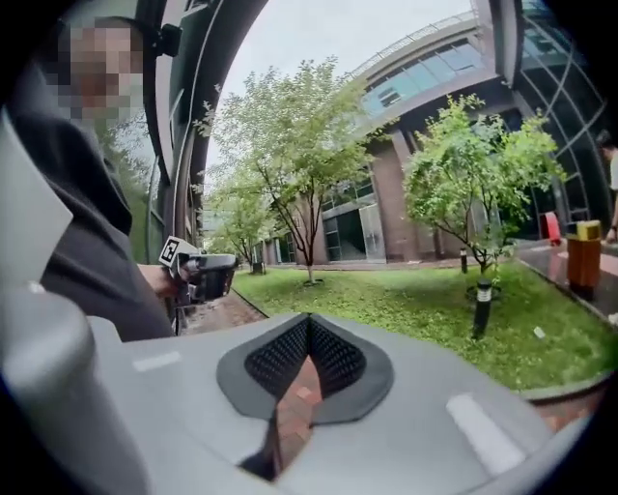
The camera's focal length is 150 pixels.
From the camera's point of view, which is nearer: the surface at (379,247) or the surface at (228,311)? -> surface at (228,311)
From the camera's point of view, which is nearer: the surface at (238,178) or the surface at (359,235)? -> surface at (238,178)
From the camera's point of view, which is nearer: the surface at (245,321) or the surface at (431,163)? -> surface at (431,163)
